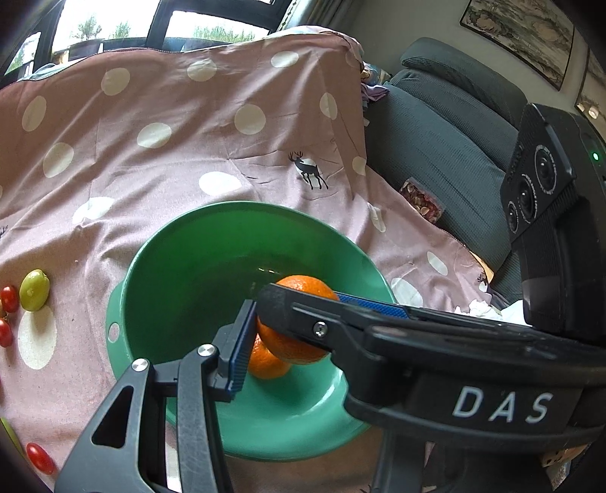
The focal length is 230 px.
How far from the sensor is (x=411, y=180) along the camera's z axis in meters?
0.535

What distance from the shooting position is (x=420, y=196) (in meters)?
0.523

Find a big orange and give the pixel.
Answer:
(299, 287)

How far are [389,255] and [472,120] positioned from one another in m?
0.665

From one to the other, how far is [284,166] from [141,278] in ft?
1.244

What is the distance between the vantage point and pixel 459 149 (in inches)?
21.65

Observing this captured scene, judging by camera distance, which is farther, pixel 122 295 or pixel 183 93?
pixel 183 93

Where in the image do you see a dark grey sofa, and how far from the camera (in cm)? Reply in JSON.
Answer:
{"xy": [447, 125], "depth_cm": 58.7}

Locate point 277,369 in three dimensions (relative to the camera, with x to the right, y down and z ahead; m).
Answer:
(-0.020, 0.093, 0.162)

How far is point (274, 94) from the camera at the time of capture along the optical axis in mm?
436

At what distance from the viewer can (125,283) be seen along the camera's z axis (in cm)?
11.3

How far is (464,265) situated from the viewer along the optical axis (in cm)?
49.0

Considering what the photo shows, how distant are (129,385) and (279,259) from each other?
21.0 cm

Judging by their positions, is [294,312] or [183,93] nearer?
[294,312]

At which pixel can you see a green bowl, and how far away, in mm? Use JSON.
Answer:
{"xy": [181, 272], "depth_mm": 186}

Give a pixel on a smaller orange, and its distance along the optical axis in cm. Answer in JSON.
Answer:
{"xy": [263, 360], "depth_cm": 16.0}

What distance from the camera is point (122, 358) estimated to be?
0.282 feet

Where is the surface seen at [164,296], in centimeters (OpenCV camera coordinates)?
(-11.4, 3.9, 16.4)

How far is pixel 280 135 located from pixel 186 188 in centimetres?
24.4

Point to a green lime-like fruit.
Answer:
[34, 290]

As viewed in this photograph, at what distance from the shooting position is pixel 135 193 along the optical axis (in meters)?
0.257

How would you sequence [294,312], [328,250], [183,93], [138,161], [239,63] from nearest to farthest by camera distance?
[294,312], [328,250], [138,161], [183,93], [239,63]
